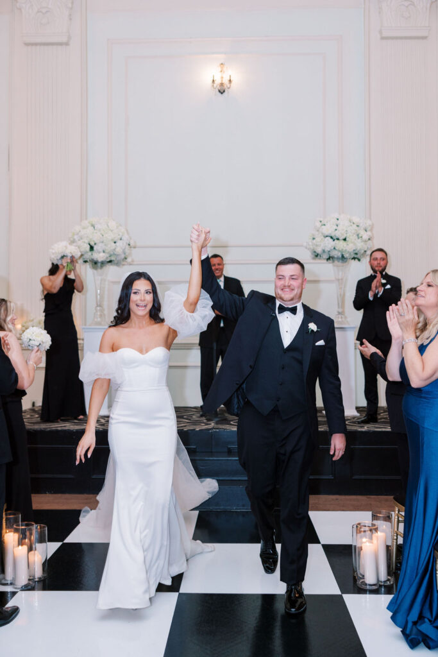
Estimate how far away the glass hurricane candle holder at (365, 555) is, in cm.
325.6
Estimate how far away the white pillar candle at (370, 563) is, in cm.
324.6
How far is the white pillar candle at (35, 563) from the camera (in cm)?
332.2
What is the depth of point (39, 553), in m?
3.35
